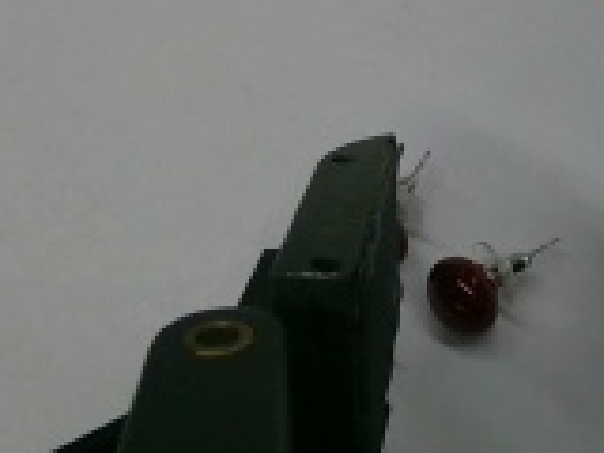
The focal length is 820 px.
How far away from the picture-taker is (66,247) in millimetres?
138

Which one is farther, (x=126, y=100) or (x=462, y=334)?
(x=126, y=100)

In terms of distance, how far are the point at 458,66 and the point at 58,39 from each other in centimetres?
7.3

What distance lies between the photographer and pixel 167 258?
13.3cm

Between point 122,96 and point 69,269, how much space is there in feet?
0.102

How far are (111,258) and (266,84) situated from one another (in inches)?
1.46

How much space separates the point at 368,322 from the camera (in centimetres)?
7.5

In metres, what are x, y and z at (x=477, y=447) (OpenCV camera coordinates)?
(0.024, 0.029, 0.110)

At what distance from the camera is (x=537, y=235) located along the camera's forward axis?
0.118 metres

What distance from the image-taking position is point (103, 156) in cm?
14.3

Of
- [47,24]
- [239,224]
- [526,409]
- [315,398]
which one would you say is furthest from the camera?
[47,24]

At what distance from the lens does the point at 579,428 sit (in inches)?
4.23

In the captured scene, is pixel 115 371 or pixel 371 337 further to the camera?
pixel 115 371

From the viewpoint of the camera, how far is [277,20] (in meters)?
0.145

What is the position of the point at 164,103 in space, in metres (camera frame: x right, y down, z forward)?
(-0.023, -0.021, 0.144)

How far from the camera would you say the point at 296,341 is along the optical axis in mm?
73

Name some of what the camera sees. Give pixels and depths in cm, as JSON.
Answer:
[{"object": "small dark red earring", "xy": [466, 296], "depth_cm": 11.0}]

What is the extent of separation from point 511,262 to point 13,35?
10.1 centimetres
